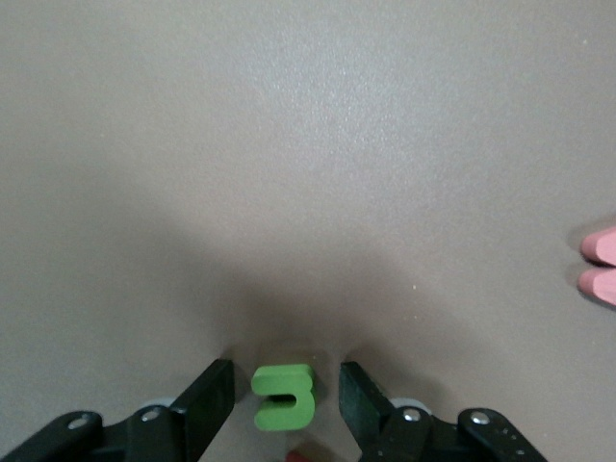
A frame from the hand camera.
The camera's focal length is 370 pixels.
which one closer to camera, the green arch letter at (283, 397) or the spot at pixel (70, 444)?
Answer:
The spot at pixel (70, 444).
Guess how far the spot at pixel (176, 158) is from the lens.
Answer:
15cm.
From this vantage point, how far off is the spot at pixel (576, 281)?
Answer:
14cm.
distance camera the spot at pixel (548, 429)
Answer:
15cm.
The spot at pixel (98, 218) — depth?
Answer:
15cm.
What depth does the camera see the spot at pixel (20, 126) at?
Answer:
15cm.
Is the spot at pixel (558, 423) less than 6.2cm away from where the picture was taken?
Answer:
No.
